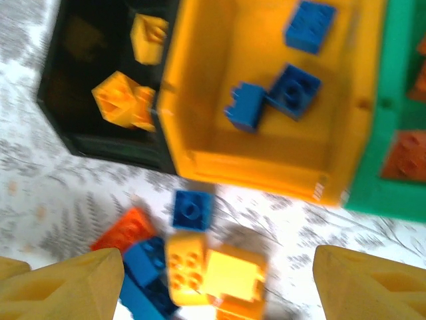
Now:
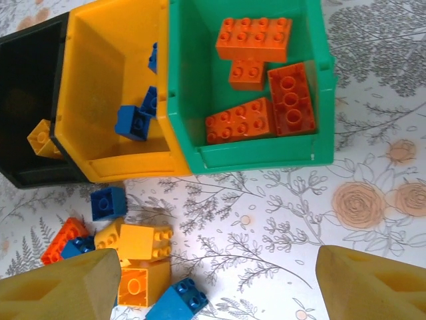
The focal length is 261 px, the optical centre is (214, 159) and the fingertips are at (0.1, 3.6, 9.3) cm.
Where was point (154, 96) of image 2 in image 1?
[290, 78]
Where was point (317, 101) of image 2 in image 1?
out of view
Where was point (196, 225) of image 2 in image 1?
[309, 262]
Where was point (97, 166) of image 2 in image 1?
[199, 161]
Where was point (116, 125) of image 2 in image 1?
[230, 108]
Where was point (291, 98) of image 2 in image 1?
out of view
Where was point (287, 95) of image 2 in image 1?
out of view
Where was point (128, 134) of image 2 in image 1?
[243, 124]
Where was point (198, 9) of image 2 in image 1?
out of view
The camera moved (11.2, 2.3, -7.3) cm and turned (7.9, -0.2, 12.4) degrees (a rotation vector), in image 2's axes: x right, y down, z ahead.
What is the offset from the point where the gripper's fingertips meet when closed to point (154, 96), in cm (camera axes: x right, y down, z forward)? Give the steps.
In image 1: (290, 78)
Lens distortion: small
With the camera's turn undone = (290, 78) rotated by (-7.9, 0.2, -12.4) degrees = (274, 102)
Parallax in x = 274 - 154 = 120 px
Pixels from centre = 274 - 214 = 60 px
Depth = (focal length * move right - pixels from centre * move ahead) / parallax = (261 * 11.2 - 60 * (-7.3)) / 120 = (2923.2 - (-438)) / 120 = 3361.2 / 120 = 28.0 cm
Right of the camera = (x - centre x) * depth / focal length = (154 - 214) * 28.0 / 261 = -6.4 cm
Down from the camera = (y - centre y) * depth / focal length = (96 - 159) * 28.0 / 261 = -6.8 cm
From the fingertips = (right, down, depth) - fingertips = (-6.4, -6.8, 28.0) - (0.1, 3.6, 9.3) = (-6.5, -10.4, 18.7) cm
Between the fingers? no
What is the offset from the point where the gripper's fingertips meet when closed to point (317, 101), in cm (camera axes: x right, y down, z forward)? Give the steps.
In image 1: out of view, so can't triangulate
Estimated depth ≈ 17.7 cm
Right of the camera = (x - centre x) * depth / focal length = (317 - 214) * 17.7 / 261 = 7.0 cm
Down from the camera = (y - centre y) * depth / focal length = (101 - 159) * 17.7 / 261 = -3.9 cm
From the fingertips = (right, down, depth) - fingertips = (7.0, -3.9, 17.7) - (0.1, 3.6, 9.3) = (6.9, -7.5, 8.4) cm
Between the fingers? no
